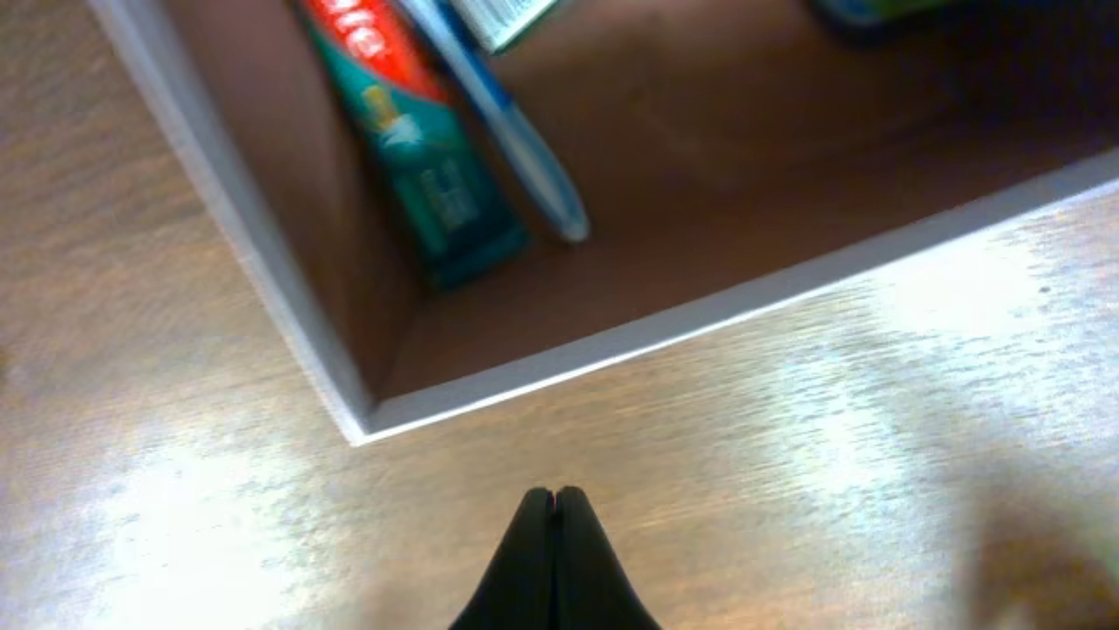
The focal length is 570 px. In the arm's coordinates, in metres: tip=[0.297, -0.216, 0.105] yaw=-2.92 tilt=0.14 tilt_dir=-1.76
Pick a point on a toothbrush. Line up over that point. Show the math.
Toothbrush: at (542, 174)
Where the gripper would land: (540, 307)
Error right in the image ≈ 0.000 m
Error up in the image ≈ 0.046 m
Image right, in the arm's axes = (cos(yaw), sin(yaw)) = (cos(-2.92), sin(-2.92)) = (-0.976, -0.220)
Image up, in the arm's axes = (-sin(yaw), cos(yaw)) = (0.220, -0.976)
Move = error right × image right + error up × image up = 0.000 × (-0.976, -0.220) + 0.046 × (0.220, -0.976) = (0.010, -0.045) m
New position = tip + move = (0.297, -0.216) + (0.010, -0.045) = (0.307, -0.261) m
Length of the move = √(0.010² + (-0.045)²) = 0.046 m
Already lined up (within 0.02 m)? 0.046 ≥ 0.02, so no
